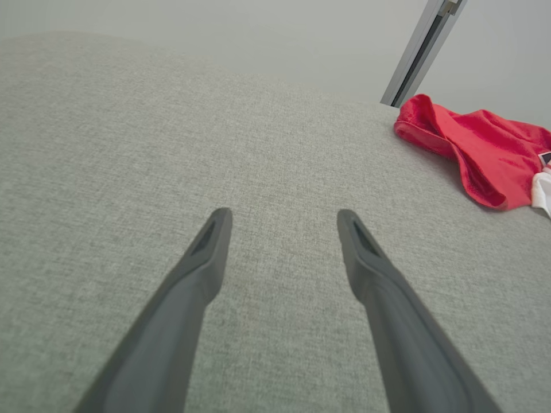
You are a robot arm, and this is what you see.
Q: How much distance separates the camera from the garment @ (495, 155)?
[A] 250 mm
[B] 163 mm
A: A
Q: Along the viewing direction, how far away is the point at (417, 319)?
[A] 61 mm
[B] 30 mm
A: A
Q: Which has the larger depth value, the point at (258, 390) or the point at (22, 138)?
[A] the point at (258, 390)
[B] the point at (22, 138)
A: B
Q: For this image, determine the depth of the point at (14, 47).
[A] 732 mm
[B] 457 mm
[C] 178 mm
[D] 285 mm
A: D
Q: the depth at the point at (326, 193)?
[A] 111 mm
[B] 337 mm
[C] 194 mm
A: C
